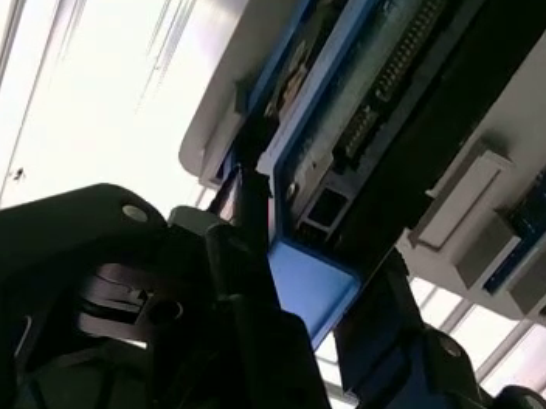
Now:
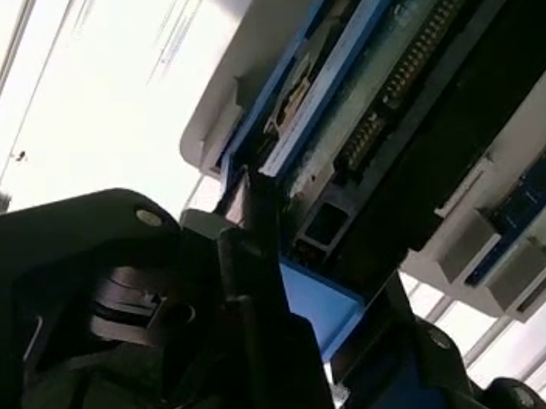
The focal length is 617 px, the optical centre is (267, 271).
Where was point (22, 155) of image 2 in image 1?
[20, 173]
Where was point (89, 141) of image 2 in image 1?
[86, 157]
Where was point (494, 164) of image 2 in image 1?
[510, 163]
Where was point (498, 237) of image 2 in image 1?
[518, 240]
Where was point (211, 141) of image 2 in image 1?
[211, 150]
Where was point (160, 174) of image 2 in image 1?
[161, 187]
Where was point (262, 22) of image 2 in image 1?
[260, 22]
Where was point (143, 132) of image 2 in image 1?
[141, 145]
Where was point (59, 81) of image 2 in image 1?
[52, 97]
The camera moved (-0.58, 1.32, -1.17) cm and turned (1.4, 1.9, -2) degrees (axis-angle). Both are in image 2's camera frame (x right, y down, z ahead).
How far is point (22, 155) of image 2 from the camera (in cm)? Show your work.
In image 1: (20, 173)
Lens distortion: small
Without the rotation = (20, 173) rotated by (-1.4, -1.9, 2) degrees = (0, 178)
Shift in y = 178 - 155 = 23 px
Pixels from centre = 178 - 271 = -93 px
Depth = (focal length * move down - pixels from centre * move ahead) / shift = (617 * 1.32 - (-93) * (-1.17)) / 23 = (814.44 - 108.81) / 23 = 705.63 / 23 = 30.7 cm
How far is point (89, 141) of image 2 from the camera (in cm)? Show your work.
In image 1: (86, 157)
Lens distortion: small
Without the rotation = (86, 157) rotated by (-1.4, -1.9, 2) degrees = (68, 165)
Shift in y = 165 - 141 = 24 px
Pixels from centre = 165 - 271 = -106 px
Depth = (focal length * move down - pixels from centre * move ahead) / shift = (617 * 1.32 - (-106) * (-1.17)) / 24 = (814.44 - 124.02) / 24 = 690.42 / 24 = 28.8 cm
